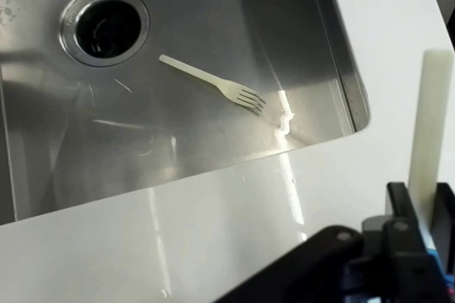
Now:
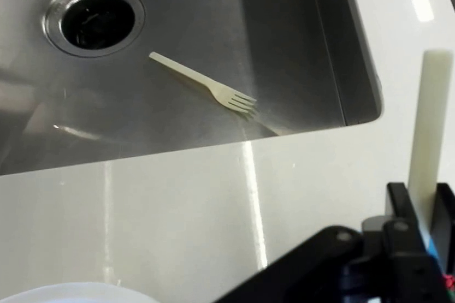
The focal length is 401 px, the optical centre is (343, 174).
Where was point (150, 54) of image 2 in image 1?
[160, 57]
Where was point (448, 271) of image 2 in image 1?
on the gripper
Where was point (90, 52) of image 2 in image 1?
[106, 60]
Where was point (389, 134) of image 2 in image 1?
[376, 142]
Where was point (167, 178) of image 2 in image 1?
[185, 202]
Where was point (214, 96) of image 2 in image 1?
[224, 94]
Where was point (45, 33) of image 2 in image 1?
[63, 46]
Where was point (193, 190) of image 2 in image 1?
[208, 211]
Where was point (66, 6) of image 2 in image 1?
[76, 17]
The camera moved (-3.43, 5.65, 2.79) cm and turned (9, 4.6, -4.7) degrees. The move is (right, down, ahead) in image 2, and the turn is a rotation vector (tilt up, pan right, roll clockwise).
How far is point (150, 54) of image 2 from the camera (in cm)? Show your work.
In image 1: (160, 57)
Lens distortion: small
With the camera's turn undone = (160, 57) rotated by (-9, -4.6, 4.7) degrees = (135, 104)
Shift in y = 104 − 54 = 50 px
Pixels from centre = 104 − 174 = -70 px
Depth = (focal length × move down − pixels from centre × move ahead) / shift = (401 × 5.65 − (-70) × 2.79) / 50 = (2265.65 − (-195.3)) / 50 = 2460.95 / 50 = 49.2 cm
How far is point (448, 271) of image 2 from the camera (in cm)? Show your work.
In image 1: it moves with the camera, so can't triangulate
Depth by eye ≈ 14.2 cm
